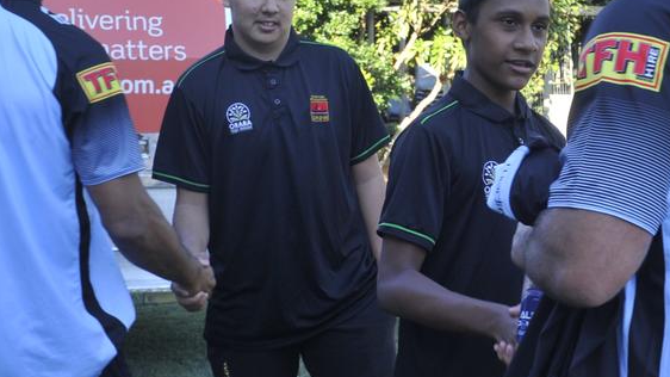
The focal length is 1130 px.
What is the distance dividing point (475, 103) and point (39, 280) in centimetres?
121

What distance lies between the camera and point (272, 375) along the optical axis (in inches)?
151

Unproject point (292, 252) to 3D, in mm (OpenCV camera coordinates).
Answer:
(-136, 209, 3828)

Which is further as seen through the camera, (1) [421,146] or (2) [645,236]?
(1) [421,146]

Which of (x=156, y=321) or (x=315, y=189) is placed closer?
(x=315, y=189)

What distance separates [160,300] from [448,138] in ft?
17.8

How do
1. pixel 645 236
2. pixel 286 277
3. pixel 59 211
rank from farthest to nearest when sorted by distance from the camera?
1. pixel 286 277
2. pixel 59 211
3. pixel 645 236

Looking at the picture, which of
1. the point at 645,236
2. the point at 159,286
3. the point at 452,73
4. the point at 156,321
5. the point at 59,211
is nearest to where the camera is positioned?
the point at 645,236

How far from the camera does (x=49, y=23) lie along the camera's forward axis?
111 inches

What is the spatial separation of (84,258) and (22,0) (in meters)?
0.65

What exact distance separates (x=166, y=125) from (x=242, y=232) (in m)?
0.46

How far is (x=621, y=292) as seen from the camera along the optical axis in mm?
1812

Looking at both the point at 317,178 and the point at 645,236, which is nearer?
the point at 645,236

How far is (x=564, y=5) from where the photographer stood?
13.6 meters

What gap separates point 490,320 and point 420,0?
34.6 ft

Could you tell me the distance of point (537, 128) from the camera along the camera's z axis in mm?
3310

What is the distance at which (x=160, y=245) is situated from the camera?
3.03m

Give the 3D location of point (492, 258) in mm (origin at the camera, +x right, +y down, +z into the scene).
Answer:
(438, 194, 3134)

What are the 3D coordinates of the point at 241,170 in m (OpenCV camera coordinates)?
(-0.31, -0.06, 3.89)

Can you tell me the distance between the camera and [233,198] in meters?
3.89

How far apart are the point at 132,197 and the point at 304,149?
3.57 ft

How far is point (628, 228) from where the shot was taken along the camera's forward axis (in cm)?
170

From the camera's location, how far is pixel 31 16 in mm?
2817
